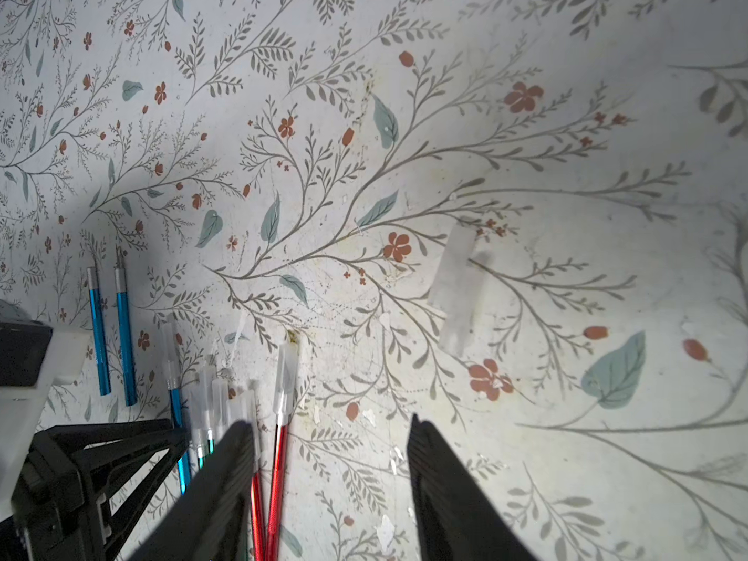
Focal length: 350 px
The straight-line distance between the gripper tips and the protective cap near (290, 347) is 14 centimetres.
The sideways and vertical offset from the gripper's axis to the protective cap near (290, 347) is 3 centimetres to the left and 7 centimetres down.
